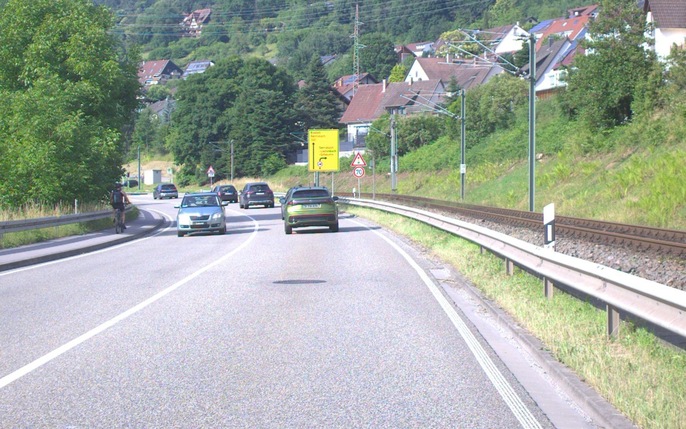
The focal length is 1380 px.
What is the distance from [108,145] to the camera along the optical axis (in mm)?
50214

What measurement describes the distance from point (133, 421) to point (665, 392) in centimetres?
342

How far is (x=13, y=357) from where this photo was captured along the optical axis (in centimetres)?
1197

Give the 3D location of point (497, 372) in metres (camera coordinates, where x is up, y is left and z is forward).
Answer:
(-1.25, -1.23, 11.02)

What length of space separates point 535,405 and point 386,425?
4.48ft

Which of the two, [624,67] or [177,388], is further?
[624,67]

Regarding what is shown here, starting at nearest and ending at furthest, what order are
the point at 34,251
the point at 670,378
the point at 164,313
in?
the point at 670,378
the point at 164,313
the point at 34,251

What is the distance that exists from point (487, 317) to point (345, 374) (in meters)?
4.98

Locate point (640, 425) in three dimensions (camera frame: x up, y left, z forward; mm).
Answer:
(-1267, -1799, 8391)

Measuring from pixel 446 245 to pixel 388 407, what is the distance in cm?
1915

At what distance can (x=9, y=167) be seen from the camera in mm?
47526

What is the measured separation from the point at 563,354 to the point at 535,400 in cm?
212

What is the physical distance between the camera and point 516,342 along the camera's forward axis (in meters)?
13.4

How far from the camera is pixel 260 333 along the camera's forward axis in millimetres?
13803

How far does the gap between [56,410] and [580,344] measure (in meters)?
4.71

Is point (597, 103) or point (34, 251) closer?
point (34, 251)

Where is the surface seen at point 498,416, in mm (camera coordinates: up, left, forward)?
(-1307, -1013, 9023)

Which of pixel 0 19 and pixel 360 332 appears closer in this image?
pixel 360 332

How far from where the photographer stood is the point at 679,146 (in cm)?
5644

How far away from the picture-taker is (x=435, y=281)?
20890mm

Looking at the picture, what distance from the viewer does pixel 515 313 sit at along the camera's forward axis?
15.3 m

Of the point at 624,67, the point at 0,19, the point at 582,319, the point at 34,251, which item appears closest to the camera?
the point at 582,319

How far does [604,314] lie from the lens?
45.2ft
